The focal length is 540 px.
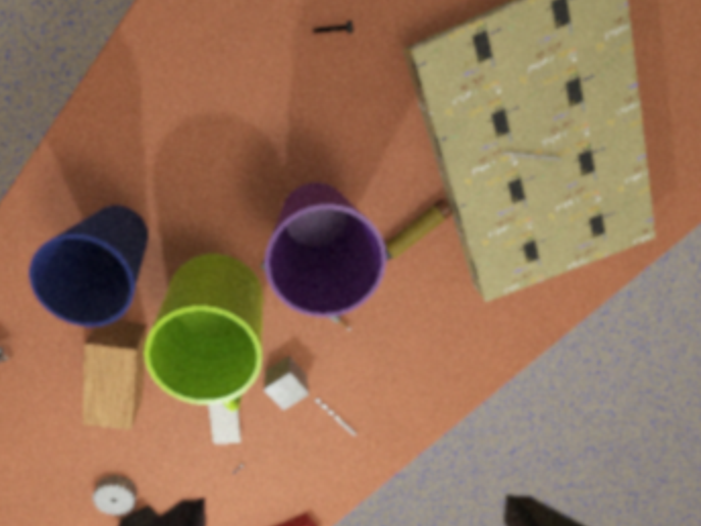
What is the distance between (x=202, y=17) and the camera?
41.9 centimetres

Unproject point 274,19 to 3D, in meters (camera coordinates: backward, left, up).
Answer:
(-0.427, 0.061, 0.189)

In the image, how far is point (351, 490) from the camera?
63.3cm

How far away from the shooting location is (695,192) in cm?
53.5

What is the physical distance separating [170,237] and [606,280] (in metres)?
0.43

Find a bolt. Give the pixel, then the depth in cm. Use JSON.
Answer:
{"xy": [335, 27], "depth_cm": 43.0}

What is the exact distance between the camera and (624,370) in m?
1.48

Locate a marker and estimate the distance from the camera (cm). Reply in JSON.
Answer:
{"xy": [416, 229], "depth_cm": 49.4}

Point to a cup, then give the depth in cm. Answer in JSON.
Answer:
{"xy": [322, 253], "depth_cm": 48.7}

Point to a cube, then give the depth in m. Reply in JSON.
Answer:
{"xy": [286, 382], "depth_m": 0.522}

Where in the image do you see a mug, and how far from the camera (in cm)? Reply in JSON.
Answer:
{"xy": [206, 339], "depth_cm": 51.7}

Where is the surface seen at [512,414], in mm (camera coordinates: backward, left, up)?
(-1490, -441, -420)

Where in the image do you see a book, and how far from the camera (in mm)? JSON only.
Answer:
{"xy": [538, 104], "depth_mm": 447}

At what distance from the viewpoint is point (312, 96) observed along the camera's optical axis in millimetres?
453

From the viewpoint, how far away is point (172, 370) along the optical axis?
444 mm

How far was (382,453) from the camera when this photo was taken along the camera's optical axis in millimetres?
616

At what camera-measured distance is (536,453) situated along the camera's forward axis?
155.9cm
